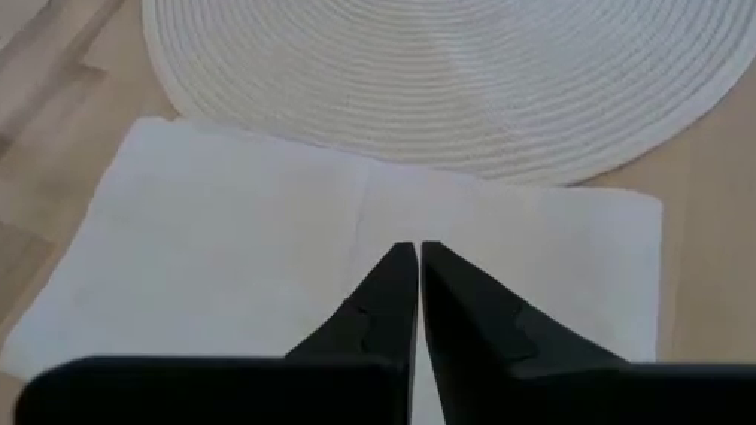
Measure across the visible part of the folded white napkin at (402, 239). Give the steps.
Real size ≈ 26.8 cm
Edges: (67, 250), (661, 231)
Size in the image = √((661 - 67)² + (250 - 231)²) = 594 px
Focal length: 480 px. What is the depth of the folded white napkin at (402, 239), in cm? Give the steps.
Depth = focal length · real size / size in the image = 480 · 26.8 / 594 = 21.7 cm
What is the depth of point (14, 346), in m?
0.209
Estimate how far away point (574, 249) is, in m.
0.200
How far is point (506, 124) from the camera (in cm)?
23.2
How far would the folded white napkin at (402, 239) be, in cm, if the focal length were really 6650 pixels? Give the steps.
Depth = focal length · real size / size in the image = 6650 · 26.8 / 594 = 300.0 cm
